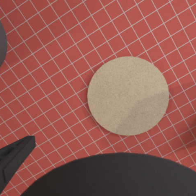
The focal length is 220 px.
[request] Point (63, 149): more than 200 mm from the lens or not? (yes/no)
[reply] Yes.
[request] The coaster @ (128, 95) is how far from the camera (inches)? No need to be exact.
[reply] Depth: 9 in.
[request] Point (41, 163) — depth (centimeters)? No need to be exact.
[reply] It's about 26 cm away.
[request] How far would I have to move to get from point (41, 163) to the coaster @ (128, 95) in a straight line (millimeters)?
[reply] It's about 131 mm.
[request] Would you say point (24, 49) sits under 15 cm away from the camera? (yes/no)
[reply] No.
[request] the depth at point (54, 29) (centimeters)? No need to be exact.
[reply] Point (54, 29) sits about 22 cm away.
